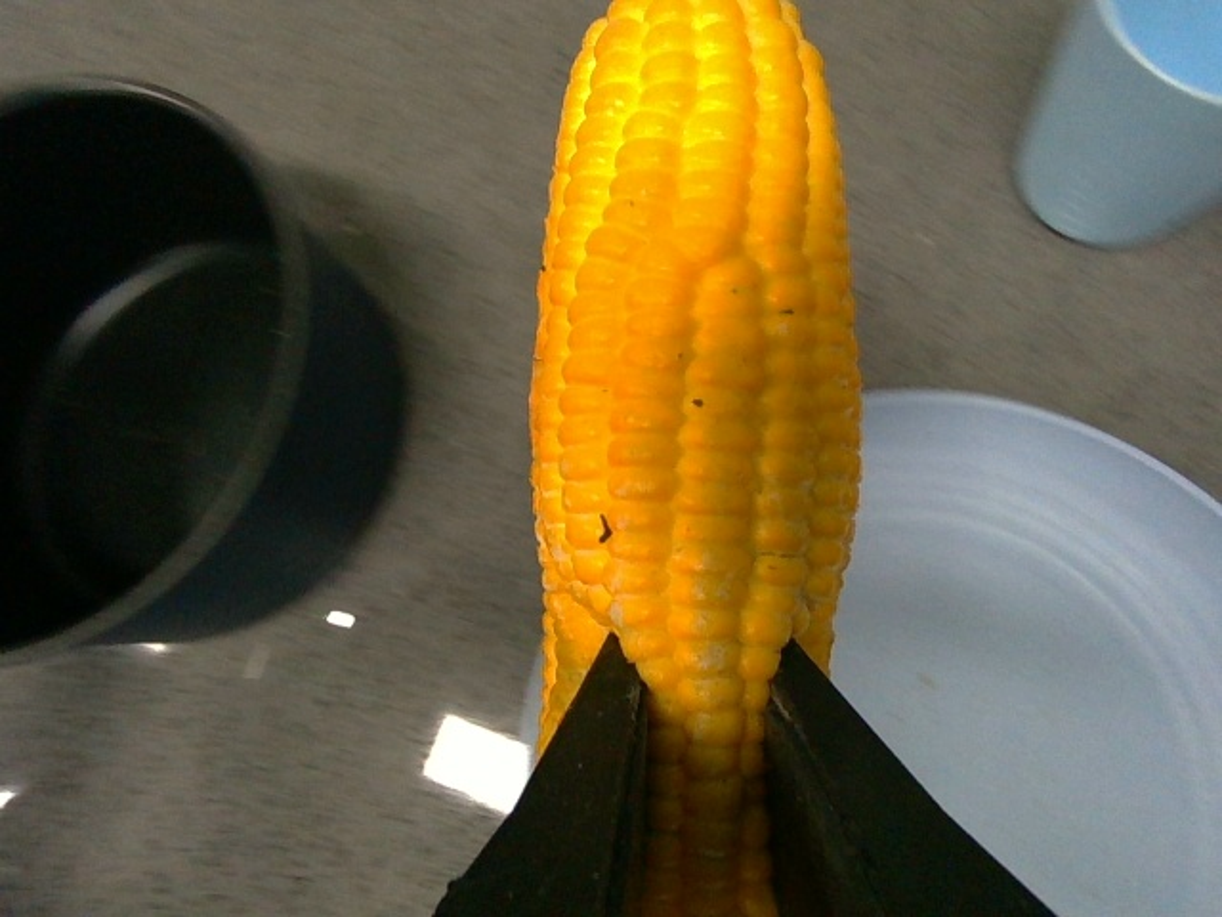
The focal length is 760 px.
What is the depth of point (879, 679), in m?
0.24
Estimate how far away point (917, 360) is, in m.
0.27
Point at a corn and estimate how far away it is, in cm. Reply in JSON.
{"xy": [697, 383], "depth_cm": 8.6}
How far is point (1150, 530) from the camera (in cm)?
22.8
